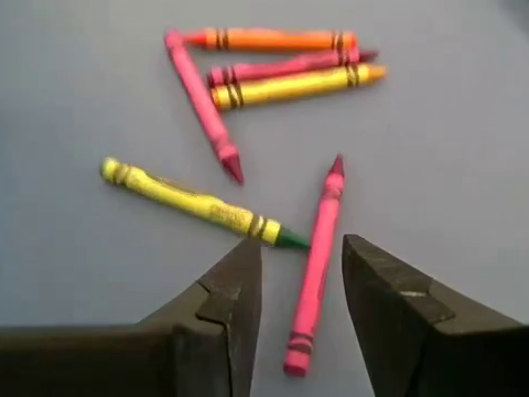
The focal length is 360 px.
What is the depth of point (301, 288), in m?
0.136
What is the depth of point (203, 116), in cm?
16.3
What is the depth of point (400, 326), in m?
0.069
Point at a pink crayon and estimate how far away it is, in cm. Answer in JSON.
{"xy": [314, 266], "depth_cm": 13.8}
